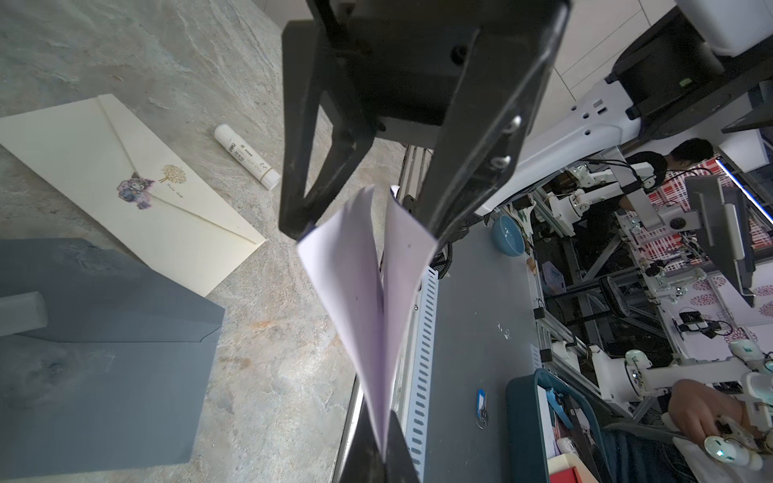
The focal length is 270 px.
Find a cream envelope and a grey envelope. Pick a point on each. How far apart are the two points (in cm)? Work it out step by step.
Cream envelope: pixel (125, 167), depth ≈ 28.5 cm
Grey envelope: pixel (105, 355), depth ≈ 22.6 cm
Difference across the image ≈ 17.0 cm
Depth difference = 28.5 - 22.6 = 5.9 cm
Distance = √(difference across the image² + depth difference²) = √(17.0² + 5.9²) = 18.0 cm
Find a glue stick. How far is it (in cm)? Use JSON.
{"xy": [246, 157], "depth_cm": 36.5}
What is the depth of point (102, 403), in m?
0.21
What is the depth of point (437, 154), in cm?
9.0
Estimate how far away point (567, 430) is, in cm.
55.6
